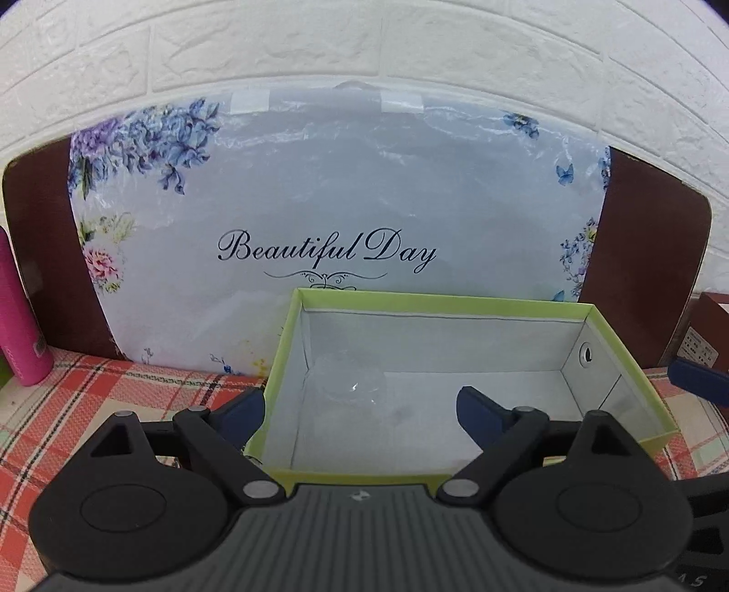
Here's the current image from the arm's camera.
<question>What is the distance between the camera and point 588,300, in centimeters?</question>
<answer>Approx. 27.8 cm.</answer>
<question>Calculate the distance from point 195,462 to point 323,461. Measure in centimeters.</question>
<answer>Approx. 18.2 cm.</answer>
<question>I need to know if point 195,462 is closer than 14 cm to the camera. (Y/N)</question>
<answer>Y.</answer>
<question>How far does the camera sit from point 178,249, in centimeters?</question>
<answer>Approx. 25.0 cm.</answer>
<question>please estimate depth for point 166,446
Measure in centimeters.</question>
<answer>Approx. 8.3 cm.</answer>
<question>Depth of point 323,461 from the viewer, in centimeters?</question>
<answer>Approx. 23.9 cm.</answer>
